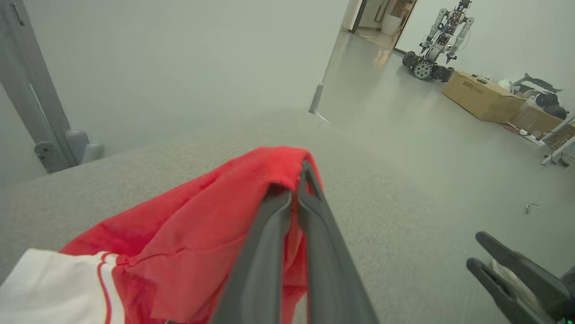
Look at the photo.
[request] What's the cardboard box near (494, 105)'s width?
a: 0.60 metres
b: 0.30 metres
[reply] b: 0.30 metres
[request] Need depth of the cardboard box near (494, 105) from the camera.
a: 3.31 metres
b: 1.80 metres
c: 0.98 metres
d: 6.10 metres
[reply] b: 1.80 metres
